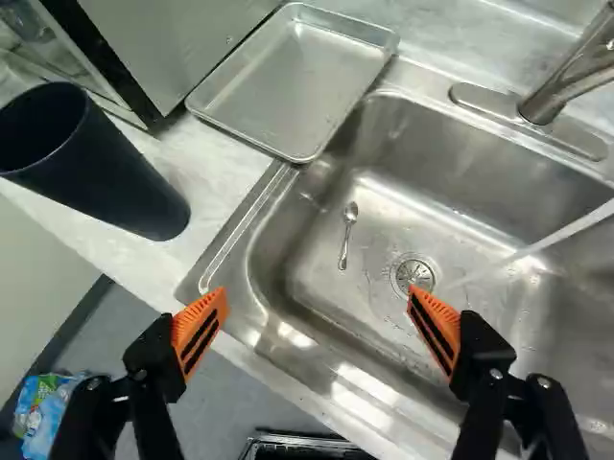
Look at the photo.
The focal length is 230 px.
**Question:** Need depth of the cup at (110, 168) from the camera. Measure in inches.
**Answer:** 7.3 inches

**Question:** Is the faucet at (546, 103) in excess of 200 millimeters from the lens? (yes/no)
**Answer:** yes

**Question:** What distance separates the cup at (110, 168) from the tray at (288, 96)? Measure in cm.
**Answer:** 28.7 centimeters

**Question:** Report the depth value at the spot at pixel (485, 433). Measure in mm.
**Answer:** 79 millimeters

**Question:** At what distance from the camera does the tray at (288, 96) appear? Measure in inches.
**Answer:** 14.7 inches

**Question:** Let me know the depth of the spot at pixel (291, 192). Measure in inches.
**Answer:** 13.0 inches

